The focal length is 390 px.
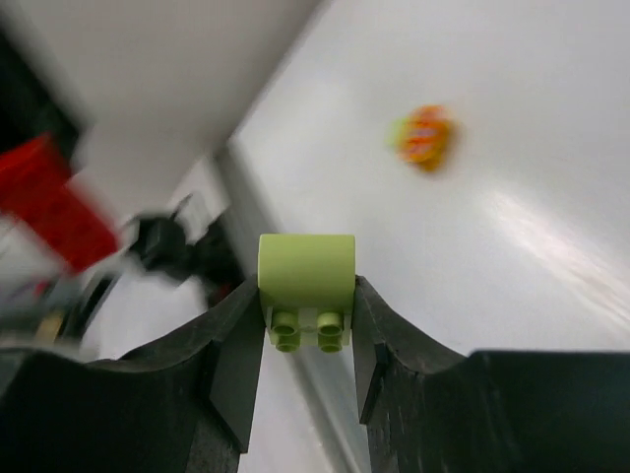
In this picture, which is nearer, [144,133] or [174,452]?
[174,452]

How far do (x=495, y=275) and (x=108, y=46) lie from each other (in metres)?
0.667

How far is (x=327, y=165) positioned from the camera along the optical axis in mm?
513

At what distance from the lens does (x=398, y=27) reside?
0.490m

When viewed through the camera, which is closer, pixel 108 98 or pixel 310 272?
pixel 310 272

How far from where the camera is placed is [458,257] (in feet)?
1.161

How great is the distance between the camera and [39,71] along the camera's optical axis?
0.776ft

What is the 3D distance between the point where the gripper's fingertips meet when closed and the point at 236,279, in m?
0.461

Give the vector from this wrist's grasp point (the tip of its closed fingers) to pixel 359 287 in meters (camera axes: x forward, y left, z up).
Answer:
(-0.021, -0.018, 0.001)

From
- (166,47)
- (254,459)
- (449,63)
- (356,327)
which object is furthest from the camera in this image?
(166,47)

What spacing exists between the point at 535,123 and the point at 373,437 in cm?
33.9

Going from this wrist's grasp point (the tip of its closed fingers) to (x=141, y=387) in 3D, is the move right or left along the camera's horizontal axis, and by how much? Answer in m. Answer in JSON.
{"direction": "left", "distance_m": 0.017}

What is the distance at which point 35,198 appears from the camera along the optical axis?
182mm

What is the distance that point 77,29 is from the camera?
58.9 centimetres

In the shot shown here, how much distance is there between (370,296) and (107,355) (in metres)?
0.917

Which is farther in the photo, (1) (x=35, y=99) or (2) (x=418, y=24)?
(2) (x=418, y=24)

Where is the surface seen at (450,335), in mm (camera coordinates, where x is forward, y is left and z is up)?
(340, -112, -90)

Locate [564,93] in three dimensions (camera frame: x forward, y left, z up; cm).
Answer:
(32.7, -20.6, 12.0)

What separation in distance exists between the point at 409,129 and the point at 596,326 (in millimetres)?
237

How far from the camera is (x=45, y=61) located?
596 millimetres

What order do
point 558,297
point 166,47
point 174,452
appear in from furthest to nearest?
1. point 166,47
2. point 558,297
3. point 174,452

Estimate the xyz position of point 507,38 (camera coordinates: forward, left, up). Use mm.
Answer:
(379, -182, 193)

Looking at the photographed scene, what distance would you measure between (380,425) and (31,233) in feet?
0.635

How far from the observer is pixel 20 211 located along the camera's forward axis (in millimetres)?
179

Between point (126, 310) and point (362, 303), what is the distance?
869 mm

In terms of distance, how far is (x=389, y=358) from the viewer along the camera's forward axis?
0.073 m

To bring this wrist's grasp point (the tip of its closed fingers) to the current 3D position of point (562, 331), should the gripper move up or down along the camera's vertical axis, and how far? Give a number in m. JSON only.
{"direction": "down", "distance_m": 0.053}
